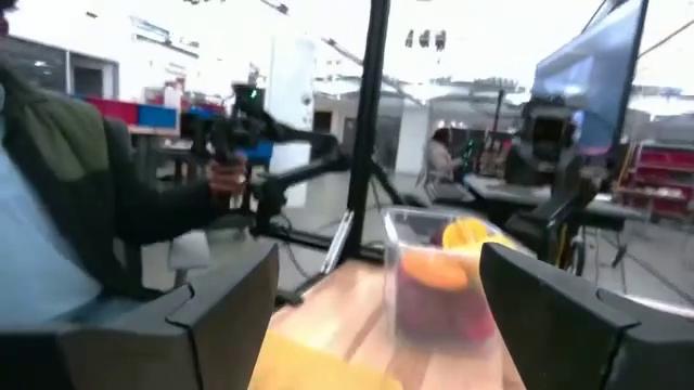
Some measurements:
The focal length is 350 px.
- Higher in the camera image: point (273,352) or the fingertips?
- The fingertips are higher in the camera image.
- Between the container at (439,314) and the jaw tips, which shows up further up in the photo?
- In the photo, the jaw tips appear further up.
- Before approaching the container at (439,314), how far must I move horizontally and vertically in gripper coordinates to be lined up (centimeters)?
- The in-plane displacement from the gripper axis to the container at (439,314) amounts to 10.6 cm to the right and 24.1 cm down.
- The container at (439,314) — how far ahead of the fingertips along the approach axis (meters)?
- To be level with the container at (439,314), the gripper must still advance 0.269 m.
